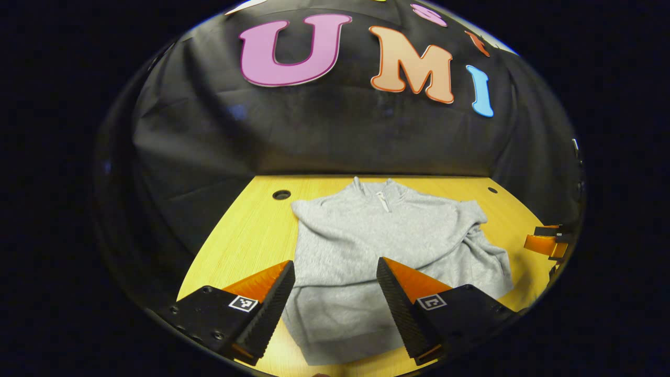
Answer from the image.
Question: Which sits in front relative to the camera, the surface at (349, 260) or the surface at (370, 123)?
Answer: The surface at (349, 260)

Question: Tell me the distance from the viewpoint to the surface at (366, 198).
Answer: 419 millimetres

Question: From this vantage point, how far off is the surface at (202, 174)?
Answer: 432 millimetres

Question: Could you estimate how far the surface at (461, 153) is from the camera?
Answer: 521 millimetres

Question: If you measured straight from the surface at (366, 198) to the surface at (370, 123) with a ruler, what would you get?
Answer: 255 millimetres

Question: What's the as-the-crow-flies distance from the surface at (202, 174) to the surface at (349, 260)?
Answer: 539 millimetres

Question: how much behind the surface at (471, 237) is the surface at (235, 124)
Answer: 141 millimetres

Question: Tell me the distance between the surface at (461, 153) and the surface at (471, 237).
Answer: 452 millimetres

